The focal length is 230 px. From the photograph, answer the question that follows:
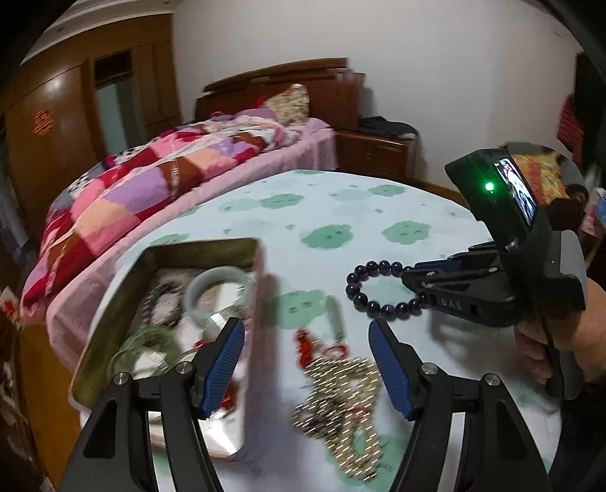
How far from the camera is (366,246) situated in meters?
0.275

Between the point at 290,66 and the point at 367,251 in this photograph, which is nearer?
the point at 367,251

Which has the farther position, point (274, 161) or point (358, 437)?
point (274, 161)

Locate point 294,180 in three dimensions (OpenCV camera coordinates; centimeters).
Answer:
(-2.2, -14.9, 41.6)

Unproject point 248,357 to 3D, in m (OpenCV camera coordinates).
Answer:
(-0.035, 0.059, 0.130)

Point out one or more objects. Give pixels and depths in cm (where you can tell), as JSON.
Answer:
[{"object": "pale bangle", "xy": [218, 288]}, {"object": "pink tin", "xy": [205, 244], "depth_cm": 23.2}]

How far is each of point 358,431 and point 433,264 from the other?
168mm

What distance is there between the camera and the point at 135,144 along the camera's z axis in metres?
2.393

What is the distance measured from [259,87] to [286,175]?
188.3cm

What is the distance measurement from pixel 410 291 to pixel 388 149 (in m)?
1.400

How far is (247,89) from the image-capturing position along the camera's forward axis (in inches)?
67.56

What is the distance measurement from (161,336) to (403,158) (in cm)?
153.6

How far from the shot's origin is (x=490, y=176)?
0.088 meters

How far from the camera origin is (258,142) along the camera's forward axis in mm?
1127

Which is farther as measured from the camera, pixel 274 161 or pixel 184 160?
pixel 274 161

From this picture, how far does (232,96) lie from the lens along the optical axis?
5.980 feet

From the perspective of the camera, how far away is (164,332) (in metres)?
0.173

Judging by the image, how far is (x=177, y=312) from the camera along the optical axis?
204 millimetres
